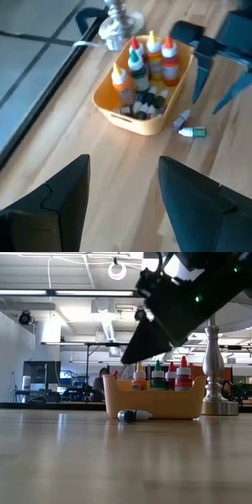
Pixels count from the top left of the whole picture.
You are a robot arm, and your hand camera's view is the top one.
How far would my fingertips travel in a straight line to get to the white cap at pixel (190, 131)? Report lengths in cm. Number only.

34.6

